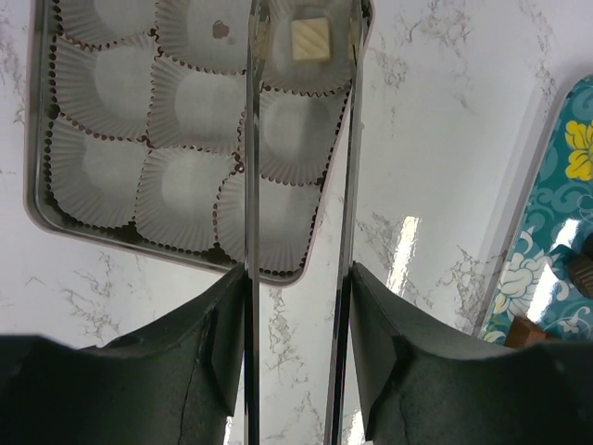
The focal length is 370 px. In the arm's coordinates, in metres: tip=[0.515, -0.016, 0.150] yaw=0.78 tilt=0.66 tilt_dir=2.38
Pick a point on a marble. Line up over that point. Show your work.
Marble: pixel (466, 78)
Going straight down, the gripper lands at: (304, 216)
Gap right in the image ≈ 0.113 m
Gap up in the image ≈ 0.093 m
Image right, in the arm's axes = (cos(yaw), sin(yaw)) = (cos(0.78), sin(0.78)) = (0.711, 0.703)
Image up, in the arm's axes = (-sin(yaw), cos(yaw)) = (-0.703, 0.711)
Move = gap right × image right + gap up × image up = 0.113 × (0.711, 0.703) + 0.093 × (-0.703, 0.711) = (0.015, 0.146) m
Goal = tip + move = (0.515, -0.016) + (0.015, 0.146) = (0.530, 0.130) m
Length of the move = √(0.015² + 0.146²) = 0.147 m
Lined up before the move (within 0.02 m)? 0.147 ≥ 0.02, so no
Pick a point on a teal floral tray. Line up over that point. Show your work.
Teal floral tray: pixel (536, 291)
Going straight down, the gripper lands at: (304, 216)
Gap right in the image ≈ 0.184 m
Gap up in the image ≈ -0.066 m
Image right, in the arm's axes = (cos(yaw), sin(yaw)) = (cos(0.78), sin(0.78)) = (0.711, 0.703)
Image up, in the arm's axes = (-sin(yaw), cos(yaw)) = (-0.703, 0.711)
Move = gap right × image right + gap up × image up = 0.184 × (0.711, 0.703) + (-0.066) × (-0.703, 0.711) = (0.177, 0.082) m
Goal = tip + move = (0.515, -0.016) + (0.177, 0.082) = (0.692, 0.066) m
Length of the move = √(0.177² + 0.082²) = 0.195 m
Lined up before the move (within 0.02 m)? 0.195 ≥ 0.02, so no
